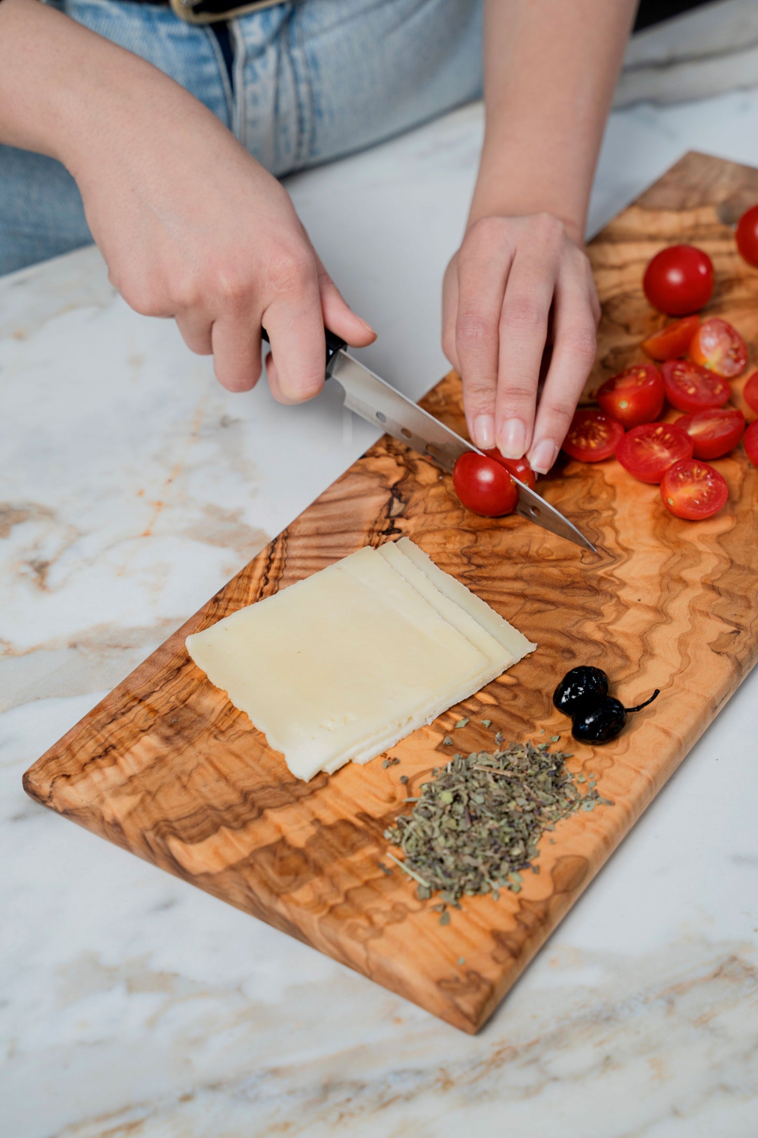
Prompt: Depth of the black olive at (604, 719) from the viewer?
Response: 19.7 in

Prompt: Where along the depth axis is the knife at (425, 432), counting from the camera?
Response: 23.7 in

Prompt: Roughly how far is the knife at (425, 432) from the halved cherry tomato at (652, 450) in the actual scene?
Response: 4.1 in

Prompt: What's the depth to the dried herb pile at (487, 821)?
Response: 19.1 in

